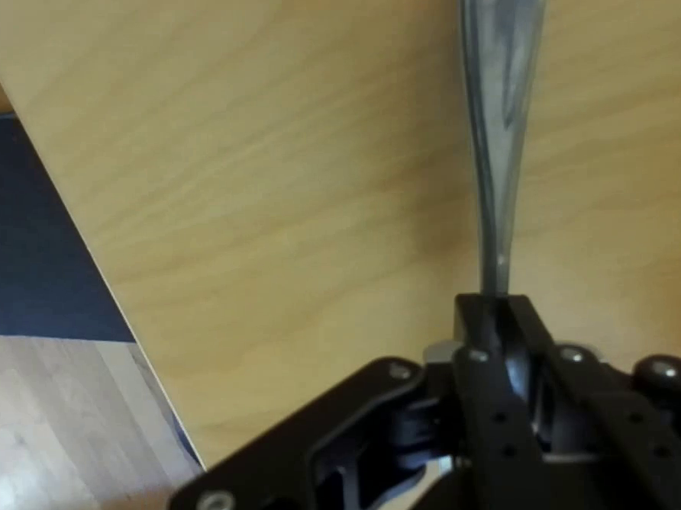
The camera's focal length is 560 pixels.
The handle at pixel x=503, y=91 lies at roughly 14.9 centimetres from the camera.
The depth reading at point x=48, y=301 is 103.1 centimetres.
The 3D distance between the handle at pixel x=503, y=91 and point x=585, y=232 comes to 5.4 centimetres.
